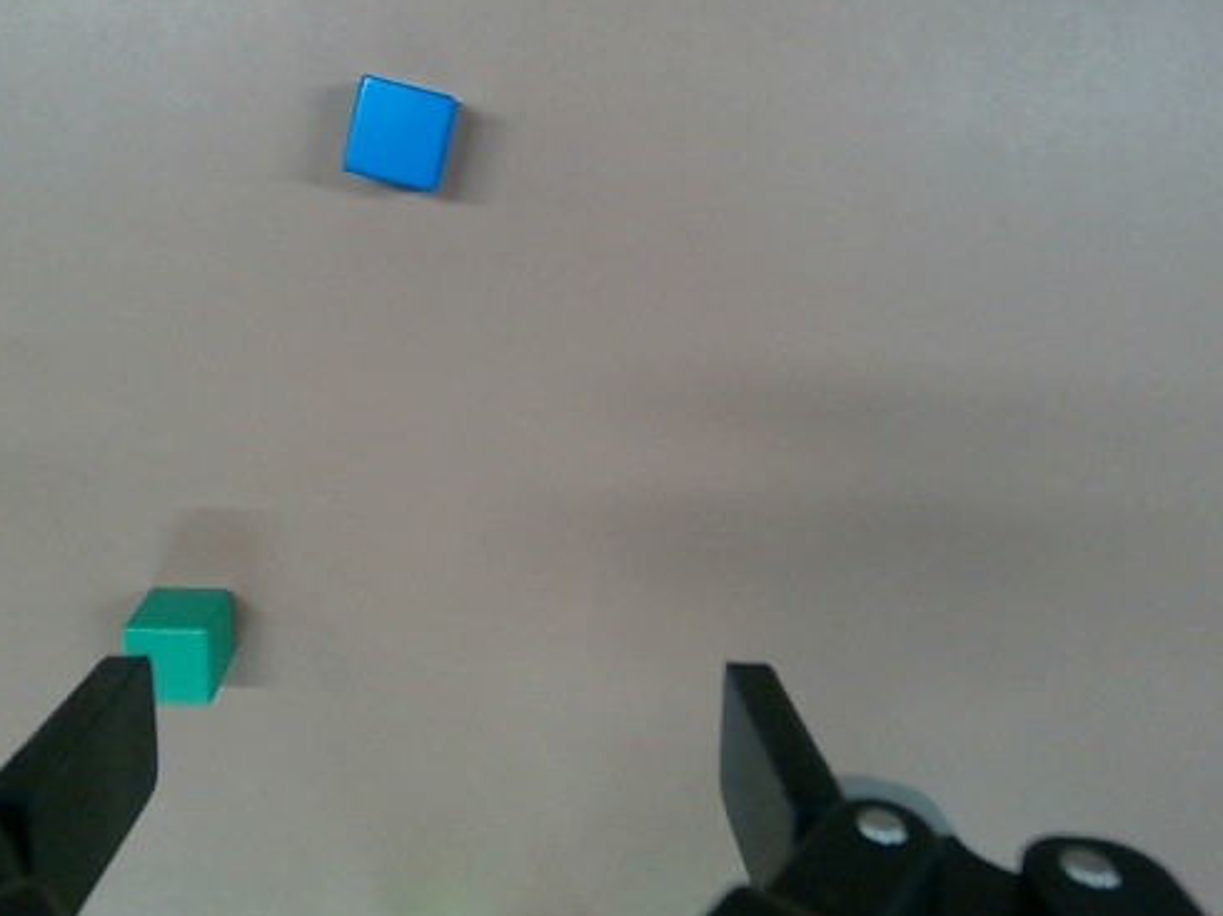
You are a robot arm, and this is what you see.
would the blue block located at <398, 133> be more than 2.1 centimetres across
yes
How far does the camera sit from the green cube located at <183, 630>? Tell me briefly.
The camera is 54.9 centimetres from the green cube located at <183, 630>.
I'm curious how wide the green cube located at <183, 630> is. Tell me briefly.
About 6.4 centimetres across.
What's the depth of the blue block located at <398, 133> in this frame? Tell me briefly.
The camera is 49.4 centimetres from the blue block located at <398, 133>.
